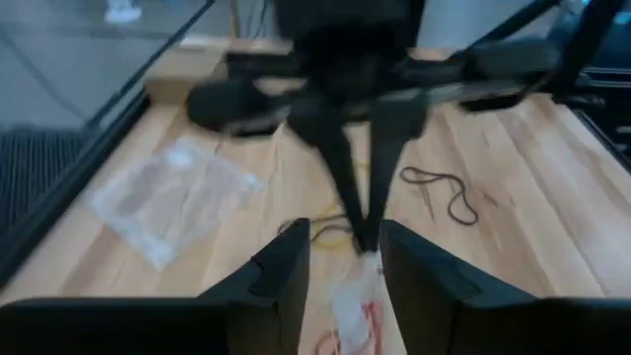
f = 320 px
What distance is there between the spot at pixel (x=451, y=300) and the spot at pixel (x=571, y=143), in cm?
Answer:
56.8 cm
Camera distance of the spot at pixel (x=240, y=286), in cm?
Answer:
6.1 cm
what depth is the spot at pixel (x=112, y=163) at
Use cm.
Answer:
43.1 cm
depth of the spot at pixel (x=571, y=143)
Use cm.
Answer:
48.8 cm
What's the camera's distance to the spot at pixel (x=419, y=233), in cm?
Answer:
36.2 cm
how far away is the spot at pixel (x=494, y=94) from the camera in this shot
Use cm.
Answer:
17.4 cm
